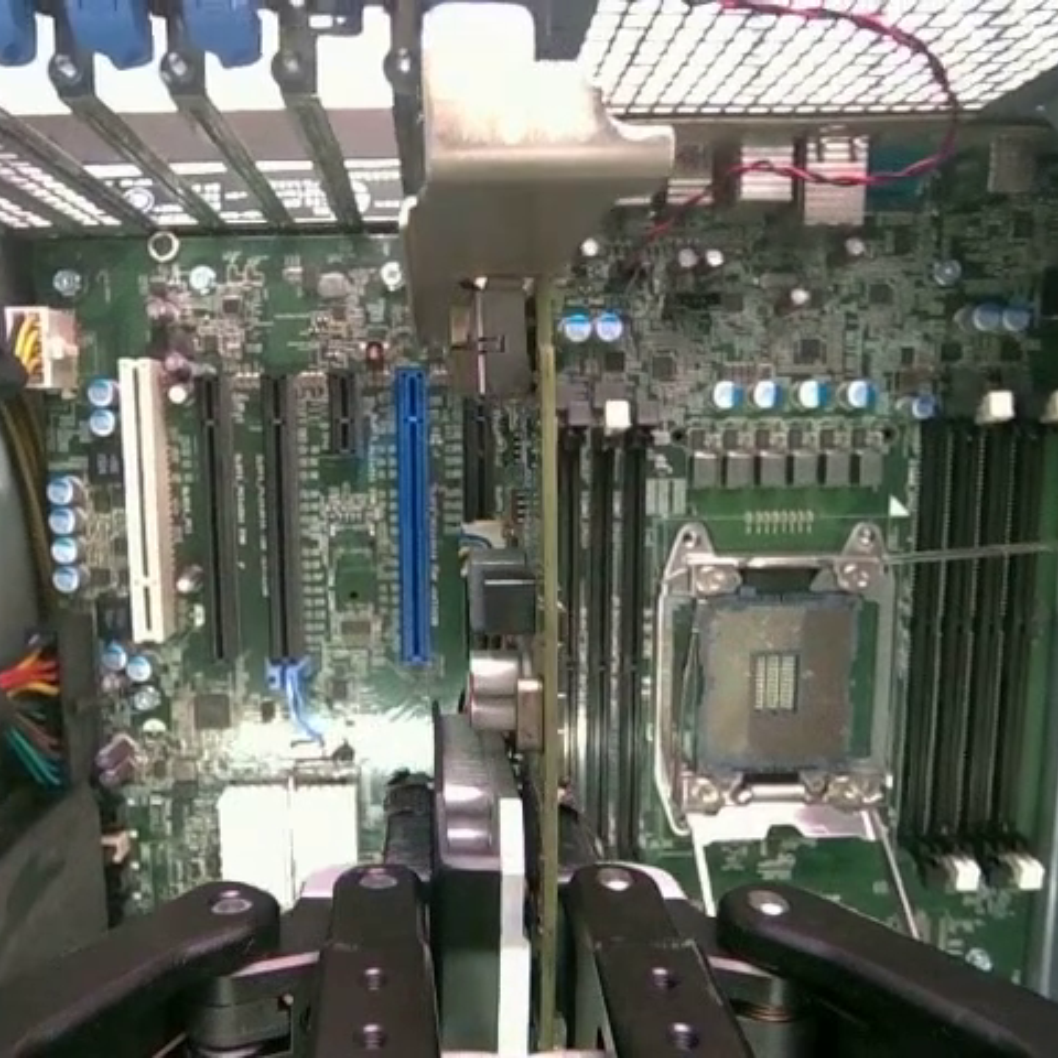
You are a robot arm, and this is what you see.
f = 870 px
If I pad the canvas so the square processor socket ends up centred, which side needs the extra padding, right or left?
right
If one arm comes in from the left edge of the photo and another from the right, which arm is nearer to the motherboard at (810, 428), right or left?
right
